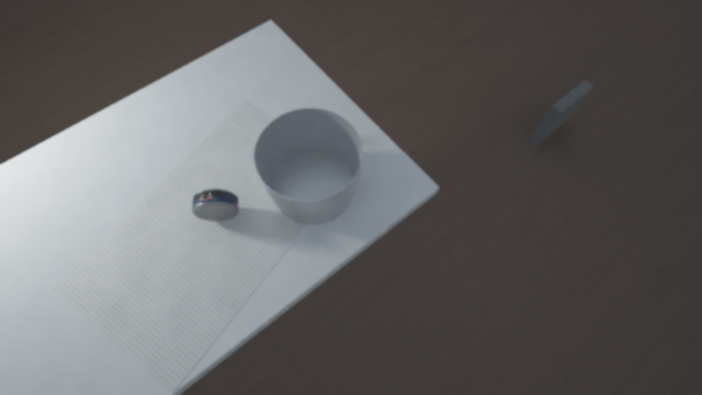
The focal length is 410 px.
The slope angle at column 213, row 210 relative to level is 89°.
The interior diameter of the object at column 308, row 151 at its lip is 7.6 inches.
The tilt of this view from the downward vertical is 25°.
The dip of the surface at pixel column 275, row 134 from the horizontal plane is 87°.
